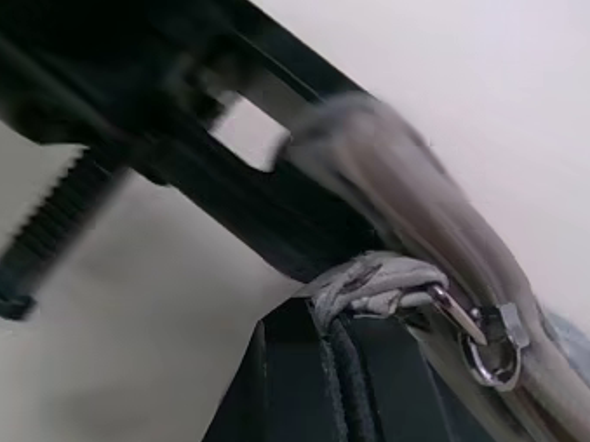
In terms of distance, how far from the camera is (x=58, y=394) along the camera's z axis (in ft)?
0.485

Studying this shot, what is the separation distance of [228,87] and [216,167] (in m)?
0.019

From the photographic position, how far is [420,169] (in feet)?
0.337

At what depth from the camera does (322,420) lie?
64 millimetres

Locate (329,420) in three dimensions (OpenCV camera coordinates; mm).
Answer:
(3, 19, 64)

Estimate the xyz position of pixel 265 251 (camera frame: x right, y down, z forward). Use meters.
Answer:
(-0.005, 0.005, 0.120)

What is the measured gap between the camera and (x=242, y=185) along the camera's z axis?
0.385 feet

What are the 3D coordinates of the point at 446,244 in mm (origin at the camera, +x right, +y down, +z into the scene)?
(22, 4, 100)

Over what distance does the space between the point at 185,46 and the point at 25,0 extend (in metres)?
0.027

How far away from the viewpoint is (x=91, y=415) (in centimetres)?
14.7

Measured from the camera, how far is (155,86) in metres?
0.118

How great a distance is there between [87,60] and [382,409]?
76 millimetres

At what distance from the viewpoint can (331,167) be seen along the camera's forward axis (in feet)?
0.349

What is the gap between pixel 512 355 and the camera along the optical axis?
0.098m

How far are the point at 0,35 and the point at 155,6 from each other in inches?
1.02

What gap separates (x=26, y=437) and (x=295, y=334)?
0.094 metres

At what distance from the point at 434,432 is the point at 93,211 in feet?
0.290

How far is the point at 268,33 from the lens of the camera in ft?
0.390
